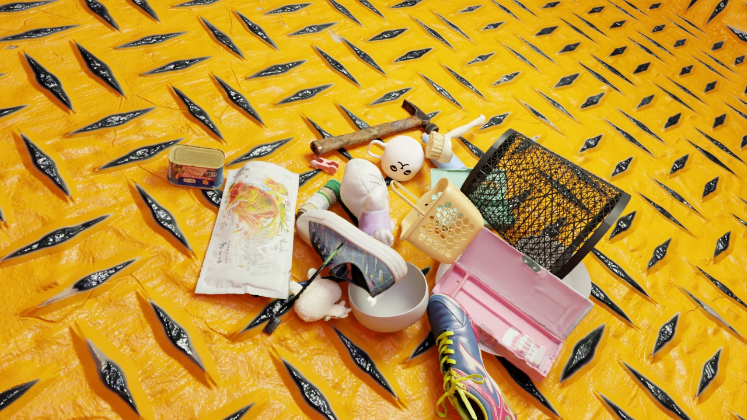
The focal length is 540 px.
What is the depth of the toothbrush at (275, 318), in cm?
84.1
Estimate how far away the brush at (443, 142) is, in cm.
119.0
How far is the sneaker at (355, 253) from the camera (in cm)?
88.7
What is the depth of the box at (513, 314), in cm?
92.4
